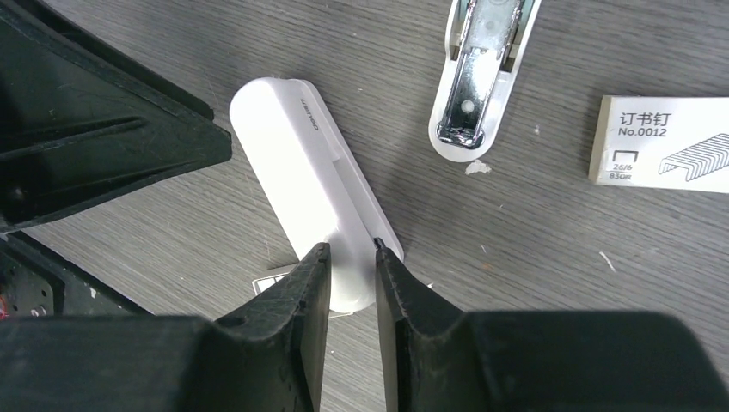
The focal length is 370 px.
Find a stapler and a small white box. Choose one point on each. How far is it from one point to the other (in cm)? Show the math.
Stapler: pixel (489, 26), depth ≈ 12.3 cm
Small white box: pixel (661, 135), depth ≈ 11.9 cm
Difference across the image ≈ 6.6 cm
Depth difference = 12.3 - 11.9 = 0.4 cm
Straight-line distance = √(difference across the image² + depth difference²) = √(6.6² + 0.4²) = 6.6 cm
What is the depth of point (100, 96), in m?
0.12
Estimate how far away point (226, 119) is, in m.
0.20
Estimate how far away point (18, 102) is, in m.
0.11
